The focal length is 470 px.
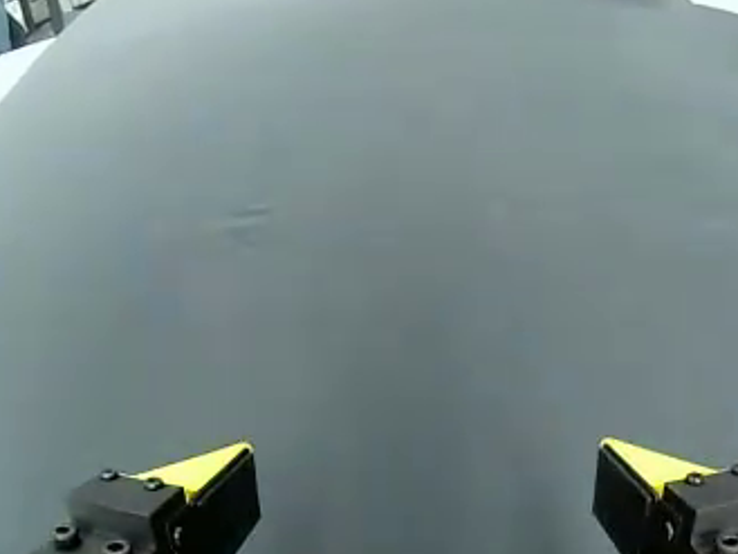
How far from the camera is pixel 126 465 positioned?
0.206m

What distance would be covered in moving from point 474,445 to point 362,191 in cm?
16.7

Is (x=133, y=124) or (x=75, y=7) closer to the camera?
(x=133, y=124)

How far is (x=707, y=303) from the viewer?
0.223 meters

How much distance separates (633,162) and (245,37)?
0.397 m

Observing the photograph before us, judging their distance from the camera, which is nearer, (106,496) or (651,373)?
(106,496)

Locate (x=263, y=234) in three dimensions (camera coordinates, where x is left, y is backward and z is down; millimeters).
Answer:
(64, -282, -25)

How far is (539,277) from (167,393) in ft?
0.684

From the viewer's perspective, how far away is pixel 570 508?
0.580ft

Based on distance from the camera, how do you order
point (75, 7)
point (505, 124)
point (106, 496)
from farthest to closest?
point (75, 7) → point (505, 124) → point (106, 496)

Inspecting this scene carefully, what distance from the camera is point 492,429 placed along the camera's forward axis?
20.3cm

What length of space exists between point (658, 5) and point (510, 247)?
1.600ft

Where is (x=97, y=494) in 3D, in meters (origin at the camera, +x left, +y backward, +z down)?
(0.052, -0.072, 0.040)

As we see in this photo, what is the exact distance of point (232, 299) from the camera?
258 millimetres

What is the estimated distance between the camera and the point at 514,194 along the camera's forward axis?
0.281 m

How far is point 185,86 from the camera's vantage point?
1.316 ft

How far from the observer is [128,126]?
1.234 feet

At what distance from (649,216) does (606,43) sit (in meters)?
0.242

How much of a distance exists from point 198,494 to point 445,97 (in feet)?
1.086

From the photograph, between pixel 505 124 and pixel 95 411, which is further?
pixel 505 124

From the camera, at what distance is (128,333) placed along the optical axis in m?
0.252

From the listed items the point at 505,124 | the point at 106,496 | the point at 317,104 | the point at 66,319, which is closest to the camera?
the point at 106,496

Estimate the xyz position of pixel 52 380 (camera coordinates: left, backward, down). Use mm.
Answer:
(194, -238, 61)
